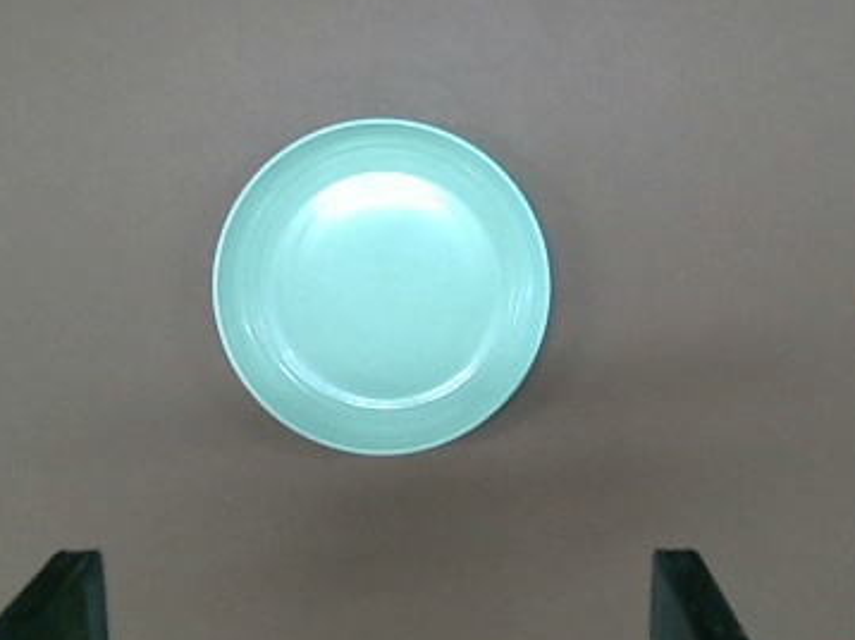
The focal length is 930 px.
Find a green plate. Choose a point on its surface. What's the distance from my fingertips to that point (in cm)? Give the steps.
Where the fingertips would meet: at (381, 570), depth ≈ 16.4 cm
Green plate: at (380, 290), depth ≈ 56.3 cm
Forward = object depth − fingertip depth = 56.3 − 16.4 = 39.9 cm
Right of the fingertips ≈ -2.5 cm
Down from the fingertips ≈ -2.0 cm
Distance = √(forward² + right² + down²) = √(39.9² + (-2.5)² + (-2.0)²) = 40.0 cm
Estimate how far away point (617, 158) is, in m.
0.565
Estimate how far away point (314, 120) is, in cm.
56.8
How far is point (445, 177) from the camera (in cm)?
55.8
